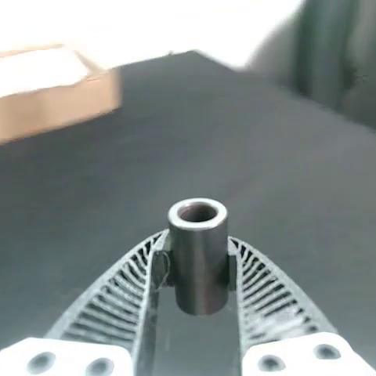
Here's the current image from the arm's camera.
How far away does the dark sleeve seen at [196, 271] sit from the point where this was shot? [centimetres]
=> It's roughly 12.0 centimetres from the lens.
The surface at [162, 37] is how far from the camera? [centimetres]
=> Looks like 59.6 centimetres.
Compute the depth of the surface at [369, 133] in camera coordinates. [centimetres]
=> It's about 42.9 centimetres away.
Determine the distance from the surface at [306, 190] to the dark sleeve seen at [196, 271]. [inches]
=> The distance is about 9.9 inches.
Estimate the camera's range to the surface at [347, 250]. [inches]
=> Maybe 11.3 inches.
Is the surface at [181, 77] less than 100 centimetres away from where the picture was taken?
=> yes
